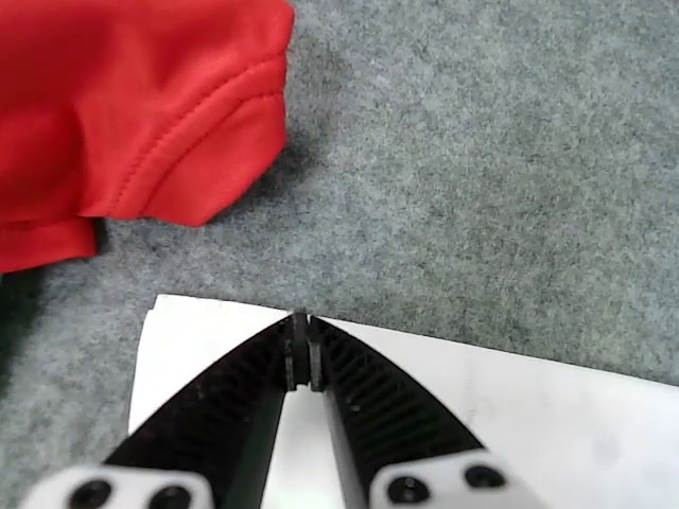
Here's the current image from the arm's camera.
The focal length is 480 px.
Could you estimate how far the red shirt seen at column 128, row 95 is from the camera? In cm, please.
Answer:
~11.0 centimetres
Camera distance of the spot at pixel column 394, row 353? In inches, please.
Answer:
~5.8 inches
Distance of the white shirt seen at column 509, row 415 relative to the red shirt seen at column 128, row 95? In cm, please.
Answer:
~13.8 centimetres
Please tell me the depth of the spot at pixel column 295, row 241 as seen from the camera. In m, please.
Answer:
~0.150 metres
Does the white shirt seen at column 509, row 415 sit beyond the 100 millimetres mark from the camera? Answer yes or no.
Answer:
Yes
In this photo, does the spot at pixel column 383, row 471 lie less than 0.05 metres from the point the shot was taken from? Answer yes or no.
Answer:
No
